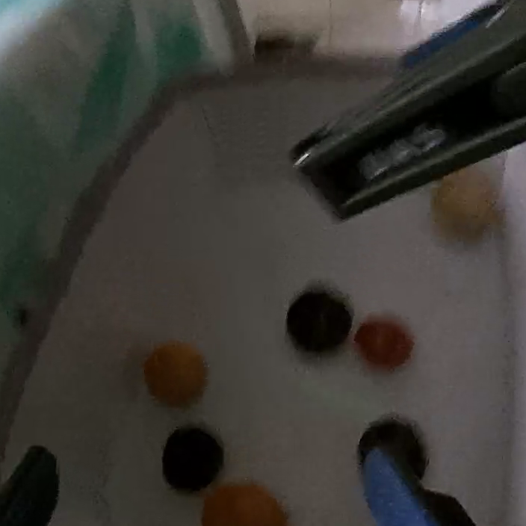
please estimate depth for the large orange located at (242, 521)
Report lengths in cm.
About 22.4cm.
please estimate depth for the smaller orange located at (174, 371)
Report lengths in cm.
About 28.1cm.
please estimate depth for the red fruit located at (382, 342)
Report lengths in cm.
About 26.0cm.
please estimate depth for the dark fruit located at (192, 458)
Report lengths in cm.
About 25.7cm.
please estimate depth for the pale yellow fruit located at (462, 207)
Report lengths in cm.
About 29.3cm.
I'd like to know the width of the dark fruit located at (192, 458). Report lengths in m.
0.036m wide.
